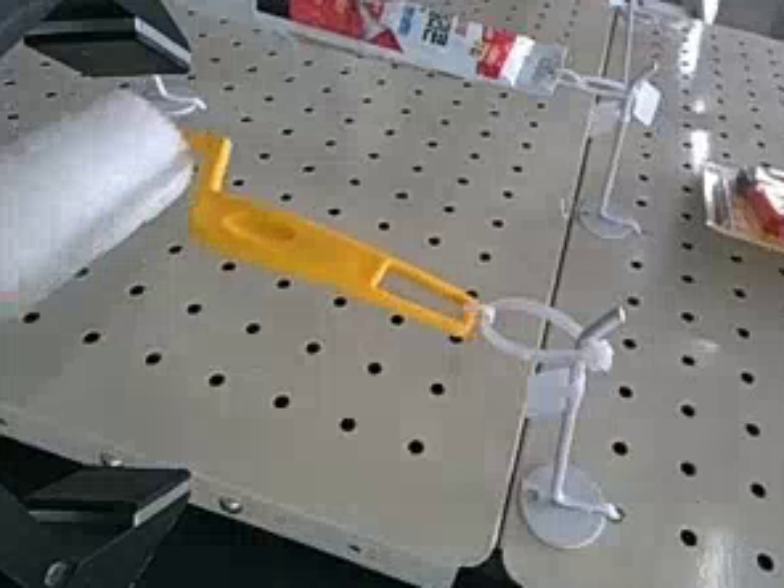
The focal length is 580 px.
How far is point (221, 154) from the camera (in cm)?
20.0
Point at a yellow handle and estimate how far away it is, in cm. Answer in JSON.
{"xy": [316, 252], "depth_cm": 16.9}
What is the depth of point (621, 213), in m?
0.35
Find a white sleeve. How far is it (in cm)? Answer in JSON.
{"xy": [78, 213], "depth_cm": 16.7}
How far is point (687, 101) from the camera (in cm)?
47.4
